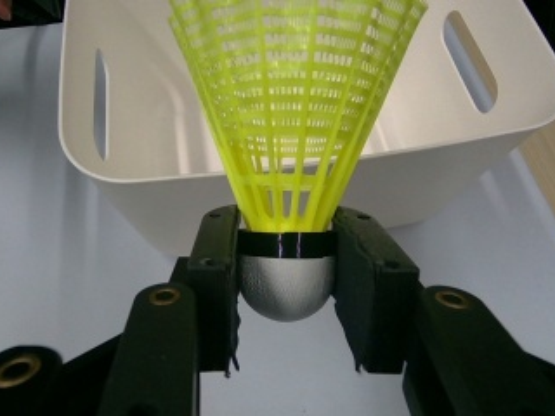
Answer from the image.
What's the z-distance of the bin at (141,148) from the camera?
About 29.5 cm.
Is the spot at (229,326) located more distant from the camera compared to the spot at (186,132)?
No.
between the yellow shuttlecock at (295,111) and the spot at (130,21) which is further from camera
The spot at (130,21).
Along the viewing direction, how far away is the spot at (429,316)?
About 6.6 cm.
